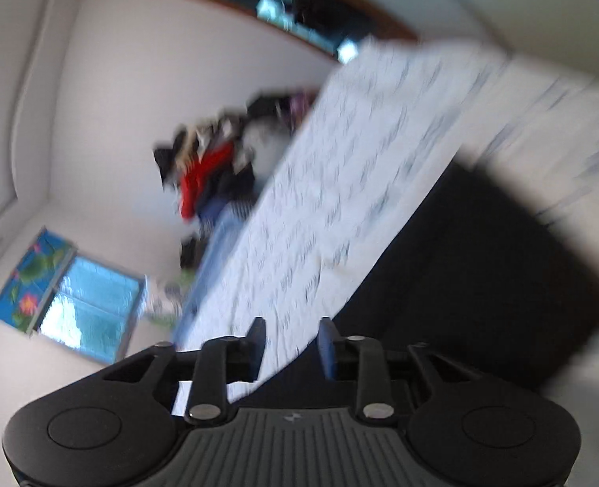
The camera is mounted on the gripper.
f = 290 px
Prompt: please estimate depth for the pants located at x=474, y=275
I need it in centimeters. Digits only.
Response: 12.1

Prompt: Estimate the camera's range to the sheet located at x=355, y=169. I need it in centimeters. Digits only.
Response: 27.8

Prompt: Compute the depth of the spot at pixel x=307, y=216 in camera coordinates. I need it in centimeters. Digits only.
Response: 36.0

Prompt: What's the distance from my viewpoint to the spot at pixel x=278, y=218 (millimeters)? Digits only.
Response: 479

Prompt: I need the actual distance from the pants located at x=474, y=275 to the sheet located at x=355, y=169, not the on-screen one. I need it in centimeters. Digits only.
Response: 18.2

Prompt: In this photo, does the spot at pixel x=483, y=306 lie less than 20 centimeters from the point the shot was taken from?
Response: yes

